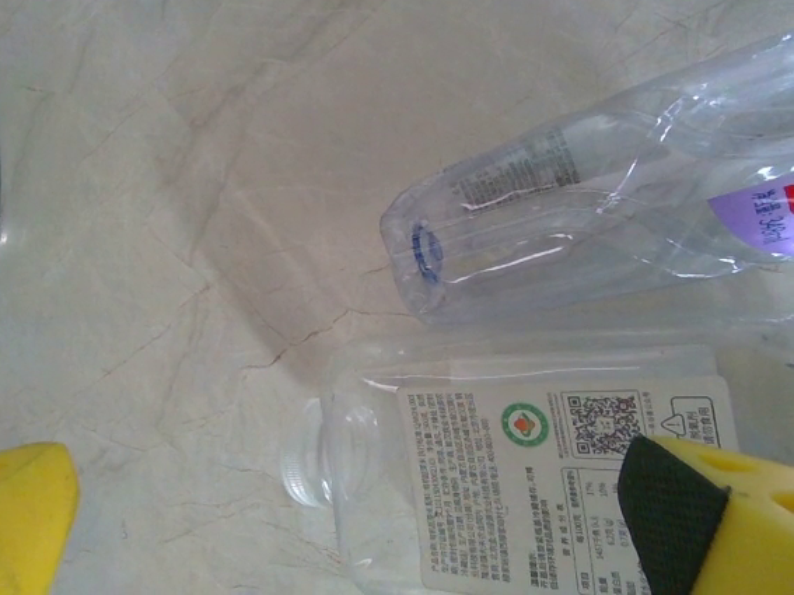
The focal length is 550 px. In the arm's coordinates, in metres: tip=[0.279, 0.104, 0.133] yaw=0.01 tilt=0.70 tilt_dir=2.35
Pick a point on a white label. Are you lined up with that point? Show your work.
White label: pixel (516, 462)
Where the gripper would land if it went straight down: (477, 389)
Offset right in the image ≈ 0.010 m
Offset up in the image ≈ -0.019 m
Image right, in the arm's axes = (cos(yaw), sin(yaw)) = (cos(0.01), sin(0.01)) = (1.000, 0.010)
Image up, in the arm's axes = (-sin(yaw), cos(yaw)) = (-0.010, 1.000)
Move = offset right * image right + offset up * image up = 0.010 * (1.000, 0.010) + (-0.019) * (-0.010, 1.000) = (0.010, -0.019) m
Target = tip + move = (0.279, 0.104) + (0.010, -0.019) = (0.289, 0.085) m
Length of the move = sqrt(0.010^2 + (-0.019)^2) = 0.021 m
Lined up (within 0.02 m)? 0.021 >= 0.02, so no
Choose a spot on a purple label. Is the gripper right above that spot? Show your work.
Purple label: pixel (758, 213)
Where the gripper would land if it went straight down: (477, 389)
Offset right in the image ≈ 0.065 m
Offset up in the image ≈ 0.045 m
Image right, in the arm's axes = (cos(yaw), sin(yaw)) = (cos(0.01), sin(0.01)) = (1.000, 0.010)
Image up, in the arm's axes = (-sin(yaw), cos(yaw)) = (-0.010, 1.000)
Move = offset right * image right + offset up * image up = 0.065 * (1.000, 0.010) + 0.045 * (-0.010, 1.000) = (0.065, 0.046) m
Target = tip + move = (0.279, 0.104) + (0.065, 0.046) = (0.344, 0.150) m
Length of the move = sqrt(0.065^2 + 0.046^2) = 0.080 m
Lined up (within 0.02 m)? 0.080 >= 0.02, so no
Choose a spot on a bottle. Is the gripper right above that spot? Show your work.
Bottle: pixel (649, 189)
Where the gripper would land if it went straight down: (477, 389)
Offset right in the image ≈ 0.043 m
Offset up in the image ≈ 0.060 m
Image right, in the arm's axes = (cos(yaw), sin(yaw)) = (cos(0.01), sin(0.01)) = (1.000, 0.010)
Image up, in the arm's axes = (-sin(yaw), cos(yaw)) = (-0.010, 1.000)
Move = offset right * image right + offset up * image up = 0.043 * (1.000, 0.010) + 0.060 * (-0.010, 1.000) = (0.042, 0.060) m
Target = tip + move = (0.279, 0.104) + (0.042, 0.060) = (0.321, 0.164) m
Length of the move = sqrt(0.042^2 + 0.060^2) = 0.073 m
Lined up (within 0.02 m)? 0.073 >= 0.02, so no
